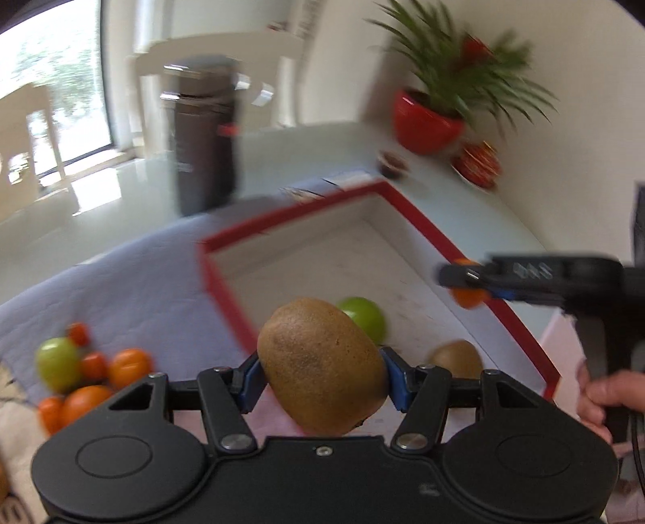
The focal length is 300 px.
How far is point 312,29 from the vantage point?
0.557 meters

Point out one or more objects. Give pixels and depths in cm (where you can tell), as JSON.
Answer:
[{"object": "quilted mat", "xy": [121, 278], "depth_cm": 24.1}, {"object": "dark steel canister", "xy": [204, 141], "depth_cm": 24.9}, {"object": "brown kiwi", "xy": [323, 363], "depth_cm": 10.5}, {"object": "green fruit", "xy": [365, 319]}, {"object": "red-rimmed white box", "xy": [427, 226], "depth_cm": 29.9}]

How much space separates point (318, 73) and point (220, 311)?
0.665 meters

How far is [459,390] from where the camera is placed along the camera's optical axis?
0.088 meters

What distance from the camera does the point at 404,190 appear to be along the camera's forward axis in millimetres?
475

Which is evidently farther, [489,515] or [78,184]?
[78,184]

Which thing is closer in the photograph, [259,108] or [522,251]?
[522,251]

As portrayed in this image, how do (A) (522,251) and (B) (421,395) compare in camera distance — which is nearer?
(B) (421,395)

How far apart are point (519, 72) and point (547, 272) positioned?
587mm

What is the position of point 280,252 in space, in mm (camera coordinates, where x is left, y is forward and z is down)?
(43, 302, -30)

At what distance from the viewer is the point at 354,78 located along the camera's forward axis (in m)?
0.549

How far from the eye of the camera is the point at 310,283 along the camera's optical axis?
0.977 ft

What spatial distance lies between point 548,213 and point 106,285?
760 millimetres

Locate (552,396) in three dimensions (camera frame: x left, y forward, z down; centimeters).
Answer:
(-22.5, 21.5, 11.1)

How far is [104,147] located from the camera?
1323 millimetres

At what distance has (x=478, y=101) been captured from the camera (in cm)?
43.4

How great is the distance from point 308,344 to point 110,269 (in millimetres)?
244

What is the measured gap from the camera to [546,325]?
0.387m
